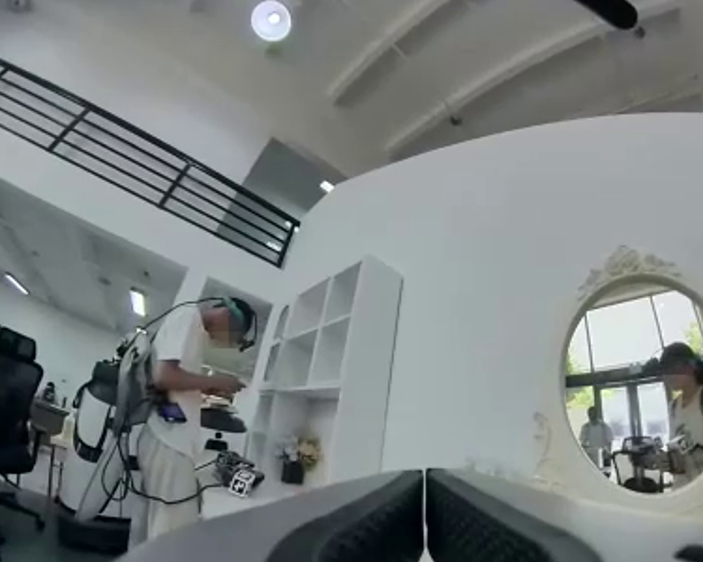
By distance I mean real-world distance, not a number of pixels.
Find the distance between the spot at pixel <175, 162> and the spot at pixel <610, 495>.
About 14.4 feet
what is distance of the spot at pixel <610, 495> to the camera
About 1.1 feet
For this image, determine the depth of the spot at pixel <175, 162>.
About 10.6 feet
